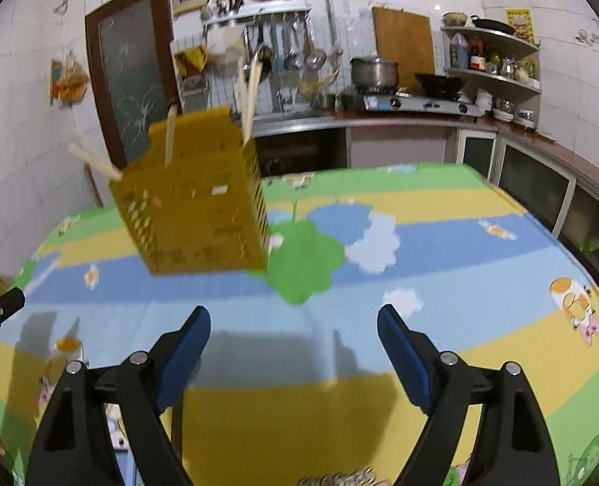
Given point (450, 345) and point (270, 171), return the one farther from the camera.
Answer:
Point (270, 171).
For the log: distance between point (360, 112) and point (403, 317)?
Answer:
42.1 inches.
Check if point (487, 334) is closer to camera than point (494, 288). (yes/no)
Answer:
Yes.
